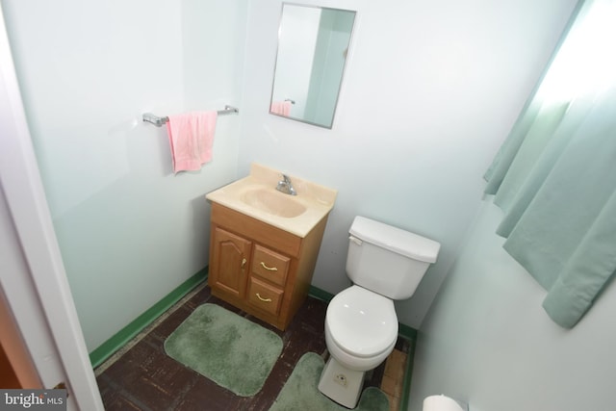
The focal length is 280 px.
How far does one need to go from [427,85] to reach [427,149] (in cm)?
32

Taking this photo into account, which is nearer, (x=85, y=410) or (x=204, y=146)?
(x=85, y=410)

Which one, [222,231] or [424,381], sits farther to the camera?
[222,231]

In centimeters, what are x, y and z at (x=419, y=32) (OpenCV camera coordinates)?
(53, -82, 135)

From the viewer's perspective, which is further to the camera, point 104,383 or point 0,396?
point 104,383

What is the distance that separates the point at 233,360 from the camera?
62.7 inches

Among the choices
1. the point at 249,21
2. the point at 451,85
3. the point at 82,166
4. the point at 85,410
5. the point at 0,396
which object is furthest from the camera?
the point at 249,21

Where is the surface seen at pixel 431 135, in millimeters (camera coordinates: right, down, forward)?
(644, -366, 1477)

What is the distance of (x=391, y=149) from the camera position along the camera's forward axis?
5.17ft

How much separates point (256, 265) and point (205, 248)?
0.54 meters

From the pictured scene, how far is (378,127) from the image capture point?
1561 millimetres

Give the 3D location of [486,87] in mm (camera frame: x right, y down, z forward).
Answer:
(830, -550, 1317)

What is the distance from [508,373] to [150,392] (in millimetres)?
1521

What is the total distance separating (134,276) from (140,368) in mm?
471

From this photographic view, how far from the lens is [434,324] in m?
1.58

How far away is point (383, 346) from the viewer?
1.33 meters

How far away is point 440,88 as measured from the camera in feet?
4.55

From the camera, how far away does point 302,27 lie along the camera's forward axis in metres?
1.57

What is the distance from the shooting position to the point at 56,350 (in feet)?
2.25

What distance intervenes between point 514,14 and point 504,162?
0.66 metres

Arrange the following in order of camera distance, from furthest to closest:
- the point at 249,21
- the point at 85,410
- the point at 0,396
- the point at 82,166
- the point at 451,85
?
the point at 249,21, the point at 451,85, the point at 82,166, the point at 85,410, the point at 0,396

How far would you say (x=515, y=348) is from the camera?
30.0 inches

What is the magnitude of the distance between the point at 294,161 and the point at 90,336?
1.42 metres
